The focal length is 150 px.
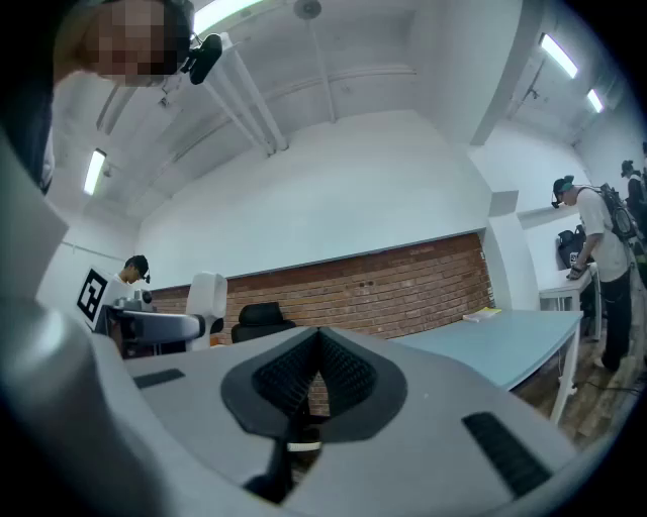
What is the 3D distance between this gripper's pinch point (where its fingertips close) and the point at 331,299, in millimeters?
1106

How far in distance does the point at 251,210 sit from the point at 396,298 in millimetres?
1515

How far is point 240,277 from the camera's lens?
1296 millimetres

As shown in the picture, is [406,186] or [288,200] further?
[288,200]

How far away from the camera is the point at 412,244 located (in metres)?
1.046

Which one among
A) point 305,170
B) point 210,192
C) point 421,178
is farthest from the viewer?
point 210,192

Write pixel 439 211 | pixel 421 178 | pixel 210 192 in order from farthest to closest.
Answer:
pixel 210 192, pixel 421 178, pixel 439 211

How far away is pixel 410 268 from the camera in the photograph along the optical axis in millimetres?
1089

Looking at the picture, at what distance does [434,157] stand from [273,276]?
188.4 centimetres

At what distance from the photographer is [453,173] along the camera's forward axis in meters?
1.026

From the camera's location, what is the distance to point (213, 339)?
1.224 metres

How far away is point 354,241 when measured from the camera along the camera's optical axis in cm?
110.1

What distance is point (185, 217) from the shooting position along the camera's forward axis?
1691mm

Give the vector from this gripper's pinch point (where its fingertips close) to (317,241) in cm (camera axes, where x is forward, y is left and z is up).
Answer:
(105.5, 2.5, 15.4)

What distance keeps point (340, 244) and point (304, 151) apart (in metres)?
1.122

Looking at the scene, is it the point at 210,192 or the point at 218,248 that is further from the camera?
the point at 210,192

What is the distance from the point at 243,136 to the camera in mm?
1519

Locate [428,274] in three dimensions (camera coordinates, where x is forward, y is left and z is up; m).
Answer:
(1.046, -0.827, -0.150)

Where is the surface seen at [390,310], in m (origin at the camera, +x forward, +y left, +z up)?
(1.050, -0.514, -0.417)

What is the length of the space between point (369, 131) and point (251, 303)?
212.8 centimetres

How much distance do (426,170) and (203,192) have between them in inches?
103.58

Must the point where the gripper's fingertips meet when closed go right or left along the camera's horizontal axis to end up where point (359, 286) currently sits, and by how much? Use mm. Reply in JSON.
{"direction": "right", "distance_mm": 295}

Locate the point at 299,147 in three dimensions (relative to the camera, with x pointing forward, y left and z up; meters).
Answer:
(1.476, 0.247, 1.187)

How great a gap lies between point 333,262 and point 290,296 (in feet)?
1.507

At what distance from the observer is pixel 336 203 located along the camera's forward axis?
1208mm

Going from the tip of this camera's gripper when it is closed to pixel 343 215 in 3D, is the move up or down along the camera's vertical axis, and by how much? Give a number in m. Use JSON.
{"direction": "up", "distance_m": 0.363}
